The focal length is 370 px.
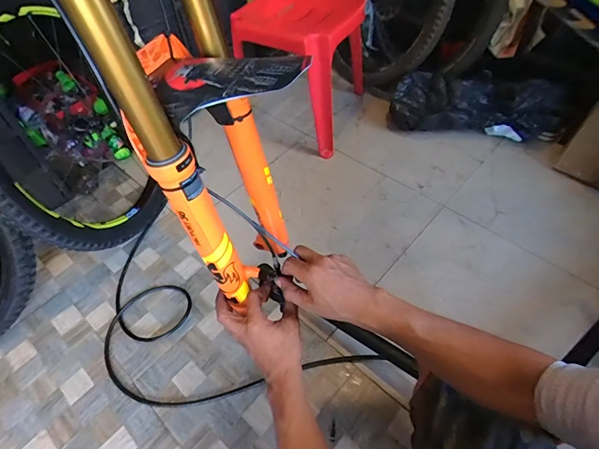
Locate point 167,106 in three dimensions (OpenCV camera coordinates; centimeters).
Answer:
(-13.5, -12.1, 38.1)

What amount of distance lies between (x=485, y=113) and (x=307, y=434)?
4.264ft

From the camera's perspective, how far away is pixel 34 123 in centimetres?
138.7

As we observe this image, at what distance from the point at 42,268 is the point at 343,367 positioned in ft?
3.204

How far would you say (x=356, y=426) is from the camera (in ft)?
2.750

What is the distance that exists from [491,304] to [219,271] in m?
0.822

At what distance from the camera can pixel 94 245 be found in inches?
39.84

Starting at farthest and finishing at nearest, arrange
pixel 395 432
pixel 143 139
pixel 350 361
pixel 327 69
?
pixel 327 69
pixel 350 361
pixel 395 432
pixel 143 139

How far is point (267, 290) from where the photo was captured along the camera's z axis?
0.564 m

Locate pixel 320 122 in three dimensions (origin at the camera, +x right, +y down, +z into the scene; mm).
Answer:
(77, -371, 1360)

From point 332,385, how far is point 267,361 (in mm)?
468

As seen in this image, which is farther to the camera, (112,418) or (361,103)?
(361,103)

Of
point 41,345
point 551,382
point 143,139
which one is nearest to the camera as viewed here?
point 143,139

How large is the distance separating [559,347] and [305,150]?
102.8 cm

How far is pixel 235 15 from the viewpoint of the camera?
1235 mm

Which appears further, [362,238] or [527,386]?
[362,238]

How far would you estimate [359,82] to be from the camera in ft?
5.497

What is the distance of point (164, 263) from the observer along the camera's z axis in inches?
45.32

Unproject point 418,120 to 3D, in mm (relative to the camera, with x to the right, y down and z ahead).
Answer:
(447, -389, 1399)

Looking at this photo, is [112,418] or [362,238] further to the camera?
[362,238]

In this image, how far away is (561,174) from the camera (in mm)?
1264

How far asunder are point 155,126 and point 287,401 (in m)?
0.356

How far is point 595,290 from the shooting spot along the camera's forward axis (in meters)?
0.979
